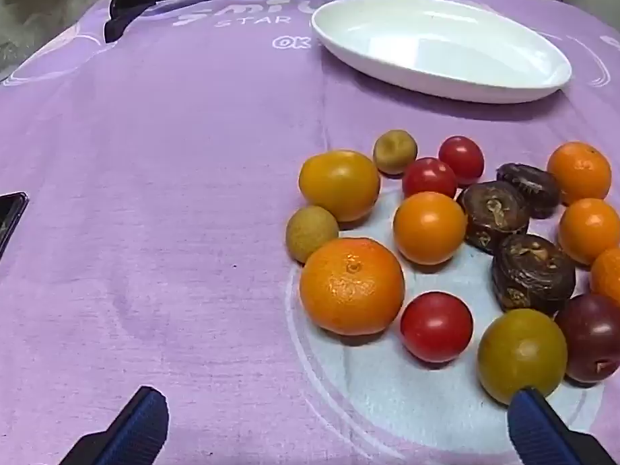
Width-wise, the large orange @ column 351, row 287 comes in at 4.2 cm.
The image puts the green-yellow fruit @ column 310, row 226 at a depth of 19.2 cm.
